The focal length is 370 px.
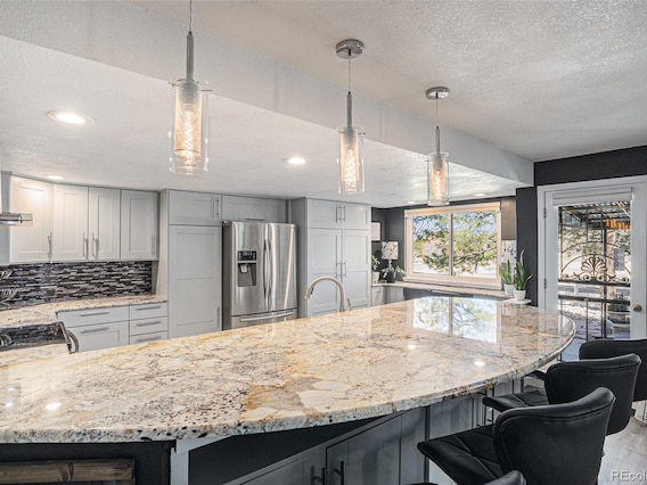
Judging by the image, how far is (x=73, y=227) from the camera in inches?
144

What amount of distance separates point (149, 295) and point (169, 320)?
0.52 metres

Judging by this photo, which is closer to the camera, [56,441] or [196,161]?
[56,441]

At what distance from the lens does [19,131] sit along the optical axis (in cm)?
199

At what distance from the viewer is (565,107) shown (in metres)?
2.35

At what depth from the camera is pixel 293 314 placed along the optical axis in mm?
4680

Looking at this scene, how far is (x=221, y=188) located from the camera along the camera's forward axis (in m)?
3.93

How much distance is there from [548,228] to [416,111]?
7.81ft

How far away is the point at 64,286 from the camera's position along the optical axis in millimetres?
3863

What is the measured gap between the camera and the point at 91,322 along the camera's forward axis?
3452mm

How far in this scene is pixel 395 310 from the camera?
2346 mm

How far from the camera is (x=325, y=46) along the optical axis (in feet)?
5.32

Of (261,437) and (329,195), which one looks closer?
(261,437)

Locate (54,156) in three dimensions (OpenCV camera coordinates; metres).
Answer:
(-1.88, -0.60, 2.54)

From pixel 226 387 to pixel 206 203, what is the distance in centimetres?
348

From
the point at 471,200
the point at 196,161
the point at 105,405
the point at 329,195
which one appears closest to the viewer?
the point at 105,405

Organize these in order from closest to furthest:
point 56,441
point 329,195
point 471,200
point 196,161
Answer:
point 56,441
point 196,161
point 329,195
point 471,200

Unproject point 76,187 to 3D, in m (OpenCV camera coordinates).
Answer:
(-2.50, -0.56, 3.70)

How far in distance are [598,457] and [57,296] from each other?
4500 mm

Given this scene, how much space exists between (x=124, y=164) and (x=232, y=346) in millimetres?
2037

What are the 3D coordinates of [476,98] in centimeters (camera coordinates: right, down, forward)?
(91, -86, 219)

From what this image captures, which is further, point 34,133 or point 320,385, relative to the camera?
point 34,133

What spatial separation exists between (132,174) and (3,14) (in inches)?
85.1
